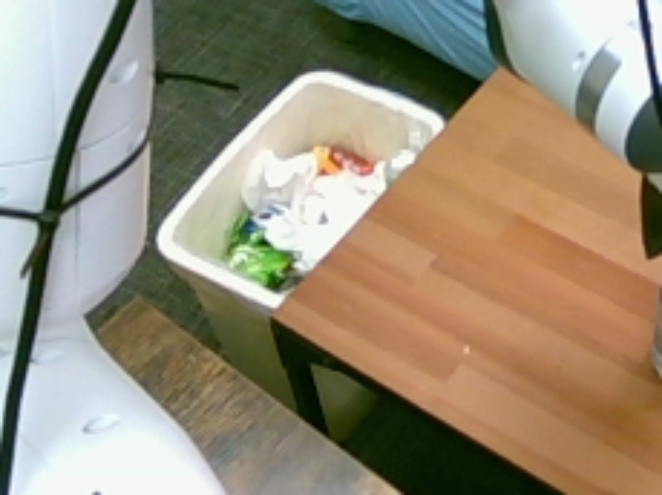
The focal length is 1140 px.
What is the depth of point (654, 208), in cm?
94.5
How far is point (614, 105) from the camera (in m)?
0.69
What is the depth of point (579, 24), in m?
0.71
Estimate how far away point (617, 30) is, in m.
0.70
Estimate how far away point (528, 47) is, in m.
0.74
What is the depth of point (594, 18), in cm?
71.3
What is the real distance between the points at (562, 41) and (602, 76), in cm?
3.9
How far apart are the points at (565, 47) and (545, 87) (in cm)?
3.7
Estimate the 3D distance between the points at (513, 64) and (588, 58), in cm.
7.2
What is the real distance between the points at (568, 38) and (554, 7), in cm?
2.5
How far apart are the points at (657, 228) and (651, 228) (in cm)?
1.0
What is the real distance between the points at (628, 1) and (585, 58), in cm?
4.8
